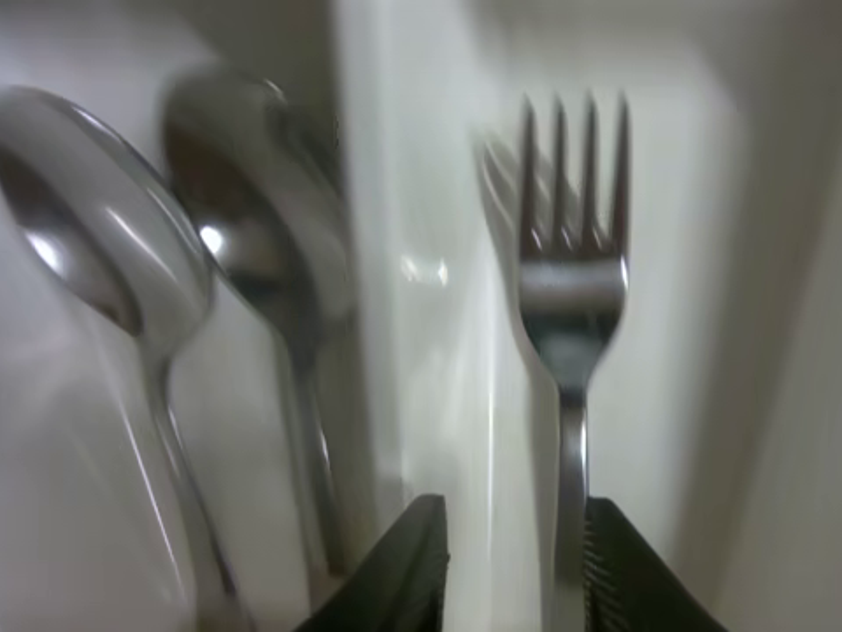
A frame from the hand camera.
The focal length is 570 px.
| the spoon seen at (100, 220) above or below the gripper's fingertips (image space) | Above |
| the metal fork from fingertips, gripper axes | Right 1.5cm, up 2.8cm, forward 5.6cm |
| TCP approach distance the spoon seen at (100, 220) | 4.6cm |
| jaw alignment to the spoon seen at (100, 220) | Left 8.7cm, up 3.9cm |
